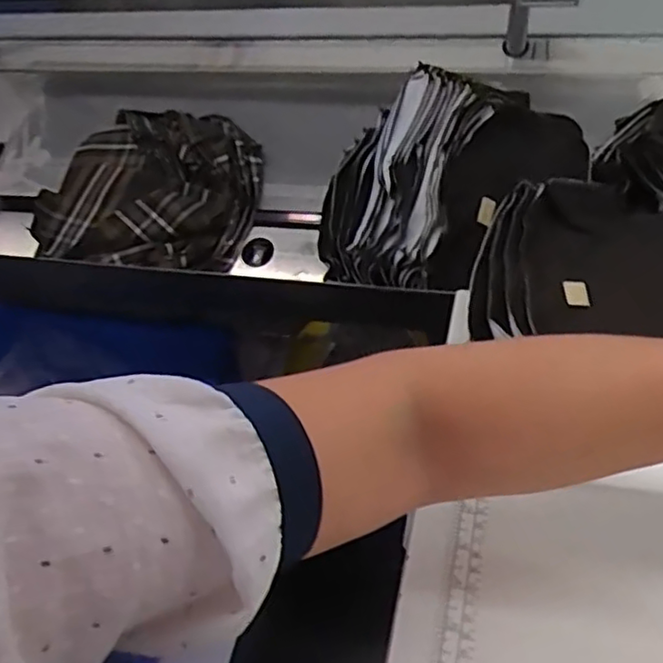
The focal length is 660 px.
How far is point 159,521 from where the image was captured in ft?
0.842

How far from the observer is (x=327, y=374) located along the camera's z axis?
0.335 m

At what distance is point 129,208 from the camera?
763 mm

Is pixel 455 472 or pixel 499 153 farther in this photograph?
pixel 499 153

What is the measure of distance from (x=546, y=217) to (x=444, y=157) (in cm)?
12.6

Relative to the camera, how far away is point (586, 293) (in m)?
0.541

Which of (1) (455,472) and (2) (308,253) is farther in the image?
(2) (308,253)

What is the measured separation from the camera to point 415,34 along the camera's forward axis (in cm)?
80.2

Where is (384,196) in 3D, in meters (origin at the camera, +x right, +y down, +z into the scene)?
(0.053, -0.136, 0.663)

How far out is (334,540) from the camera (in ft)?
1.090

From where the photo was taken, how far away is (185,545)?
0.263 m

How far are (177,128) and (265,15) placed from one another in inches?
6.91

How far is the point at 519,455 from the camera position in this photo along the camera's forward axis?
1.049ft

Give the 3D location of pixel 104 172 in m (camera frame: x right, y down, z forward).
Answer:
(-0.279, -0.196, 0.810)

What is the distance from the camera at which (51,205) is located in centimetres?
81.7

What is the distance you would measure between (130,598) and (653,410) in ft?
0.809

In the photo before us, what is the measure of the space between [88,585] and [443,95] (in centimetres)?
59.1

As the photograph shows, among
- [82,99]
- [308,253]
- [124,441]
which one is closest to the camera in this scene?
[124,441]

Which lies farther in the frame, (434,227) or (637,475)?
(434,227)

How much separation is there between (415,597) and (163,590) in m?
0.167

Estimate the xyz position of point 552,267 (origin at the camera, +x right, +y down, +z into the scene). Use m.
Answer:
(0.185, -0.054, 0.552)

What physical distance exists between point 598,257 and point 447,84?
25.0 cm

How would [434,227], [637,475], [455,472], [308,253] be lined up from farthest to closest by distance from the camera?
[308,253], [434,227], [637,475], [455,472]
